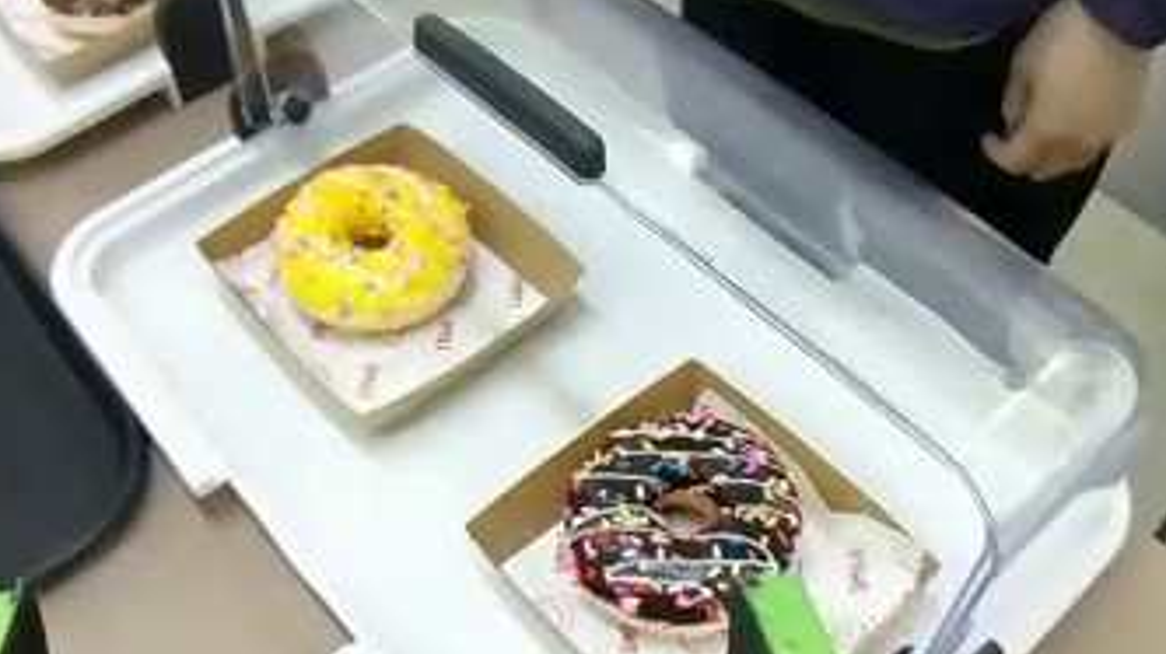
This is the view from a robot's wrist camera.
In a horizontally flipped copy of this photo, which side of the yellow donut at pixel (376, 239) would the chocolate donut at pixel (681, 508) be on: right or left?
left
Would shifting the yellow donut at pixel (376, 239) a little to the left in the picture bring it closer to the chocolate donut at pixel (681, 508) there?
no
